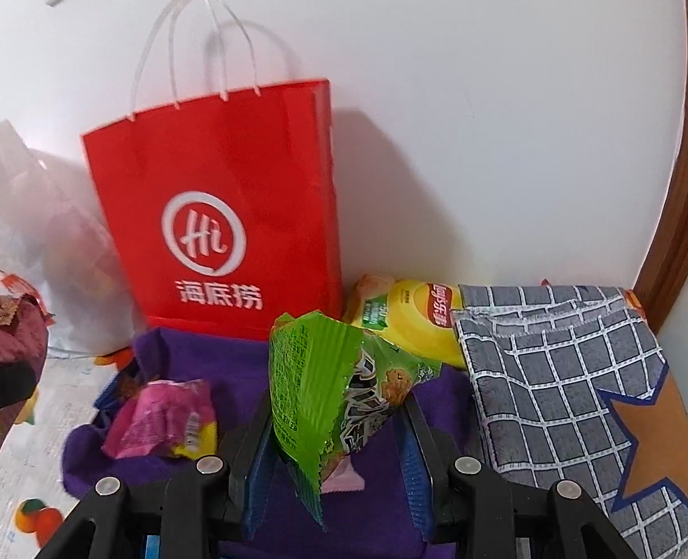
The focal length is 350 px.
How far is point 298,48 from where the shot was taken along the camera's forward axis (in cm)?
28.7

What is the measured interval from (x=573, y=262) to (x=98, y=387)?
2.050 feet

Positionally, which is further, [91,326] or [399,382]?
[91,326]

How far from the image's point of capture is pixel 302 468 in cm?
8.0

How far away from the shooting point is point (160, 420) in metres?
0.24

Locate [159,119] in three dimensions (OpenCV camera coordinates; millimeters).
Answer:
(-143, -129, 225)

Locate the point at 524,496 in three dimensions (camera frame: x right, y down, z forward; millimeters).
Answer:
(45, 52, 64)

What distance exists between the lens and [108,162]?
0.25m

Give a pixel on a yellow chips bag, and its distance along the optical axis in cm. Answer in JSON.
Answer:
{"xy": [411, 317], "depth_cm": 35.8}

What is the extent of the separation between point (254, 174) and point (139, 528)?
238 mm

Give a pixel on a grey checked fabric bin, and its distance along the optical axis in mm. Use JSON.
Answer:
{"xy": [585, 396], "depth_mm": 273}

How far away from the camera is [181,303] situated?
33.9 cm

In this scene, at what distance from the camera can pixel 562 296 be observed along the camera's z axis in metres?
0.34

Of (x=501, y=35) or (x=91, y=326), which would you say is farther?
(x=91, y=326)

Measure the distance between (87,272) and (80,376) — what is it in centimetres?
13.7

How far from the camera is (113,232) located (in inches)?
11.55

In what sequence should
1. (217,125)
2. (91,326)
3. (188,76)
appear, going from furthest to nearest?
(91,326)
(188,76)
(217,125)

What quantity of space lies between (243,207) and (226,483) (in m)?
0.23

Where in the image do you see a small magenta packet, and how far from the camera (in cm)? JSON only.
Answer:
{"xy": [163, 424], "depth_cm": 23.7}

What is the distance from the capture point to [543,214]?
14.41 inches

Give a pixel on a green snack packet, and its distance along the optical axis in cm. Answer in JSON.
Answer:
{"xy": [321, 390], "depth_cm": 8.0}
